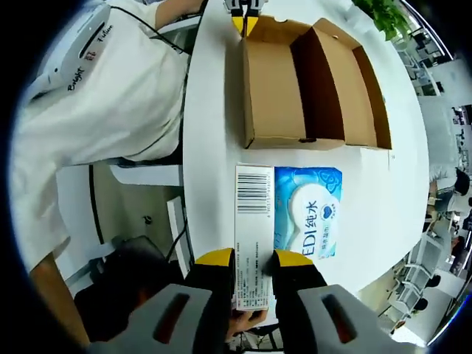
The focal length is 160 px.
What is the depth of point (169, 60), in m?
0.244
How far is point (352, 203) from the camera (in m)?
0.324
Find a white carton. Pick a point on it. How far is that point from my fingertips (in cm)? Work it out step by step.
Where the fingertips would meet: at (261, 243), depth ≈ 12.8 cm
White carton: at (254, 221), depth ≈ 10.3 cm
Ahead = object depth - fingertip depth = 10.3 - 12.8 = -2.5 cm
Right of the fingertips ≈ -0.8 cm
Down from the fingertips ≈ -2.7 cm
Total distance = √(ahead² + right² + down²) = √((-2.5)² + (-0.8)² + (-2.7)²) = 3.8 cm
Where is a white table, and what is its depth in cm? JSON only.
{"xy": [214, 177], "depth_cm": 27.5}
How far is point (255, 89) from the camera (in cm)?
27.3
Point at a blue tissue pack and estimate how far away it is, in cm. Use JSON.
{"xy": [310, 210], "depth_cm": 17.3}
